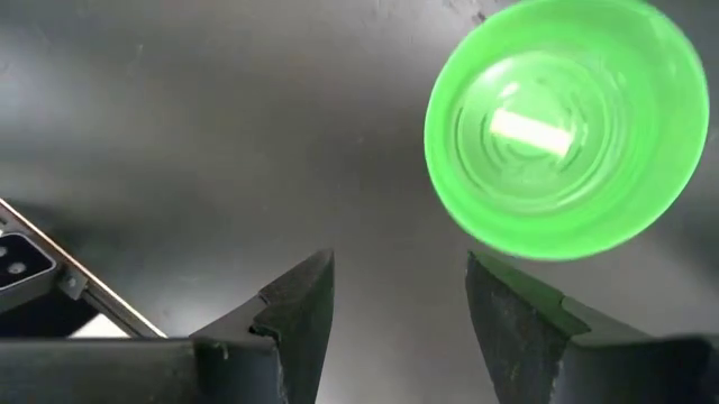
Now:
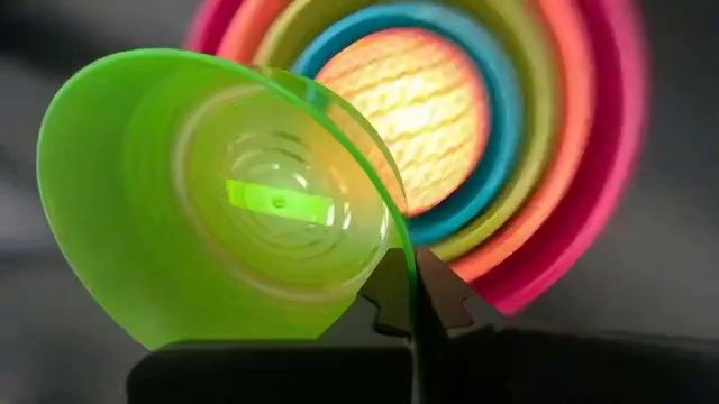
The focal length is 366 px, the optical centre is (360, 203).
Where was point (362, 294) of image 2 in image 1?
on the gripper
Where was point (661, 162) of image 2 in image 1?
out of view
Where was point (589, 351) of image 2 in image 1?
on the gripper
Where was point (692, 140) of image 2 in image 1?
out of view
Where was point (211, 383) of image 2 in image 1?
on the gripper
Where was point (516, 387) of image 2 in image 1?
on the gripper
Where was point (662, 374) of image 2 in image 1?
on the gripper
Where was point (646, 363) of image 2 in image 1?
on the gripper
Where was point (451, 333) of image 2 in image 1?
on the gripper
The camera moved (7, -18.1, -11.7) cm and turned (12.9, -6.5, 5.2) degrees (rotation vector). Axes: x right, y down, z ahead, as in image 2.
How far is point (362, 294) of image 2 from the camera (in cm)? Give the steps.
Same point in image 1: it moves with the camera, so can't triangulate
Depth: about 7.5 cm
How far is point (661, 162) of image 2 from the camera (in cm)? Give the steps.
Same point in image 1: out of view, so can't triangulate
Depth: about 26.3 cm
